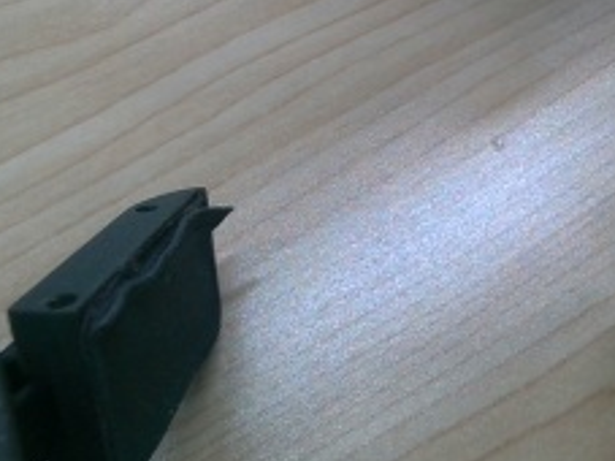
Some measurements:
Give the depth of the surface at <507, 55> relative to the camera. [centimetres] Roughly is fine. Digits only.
13
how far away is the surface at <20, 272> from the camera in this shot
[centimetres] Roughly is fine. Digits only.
11
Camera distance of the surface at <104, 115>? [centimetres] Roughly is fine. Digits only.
13
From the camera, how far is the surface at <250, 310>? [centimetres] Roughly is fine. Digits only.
11
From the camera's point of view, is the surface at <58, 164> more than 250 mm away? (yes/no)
no
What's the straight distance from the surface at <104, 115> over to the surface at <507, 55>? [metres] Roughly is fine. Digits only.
0.09
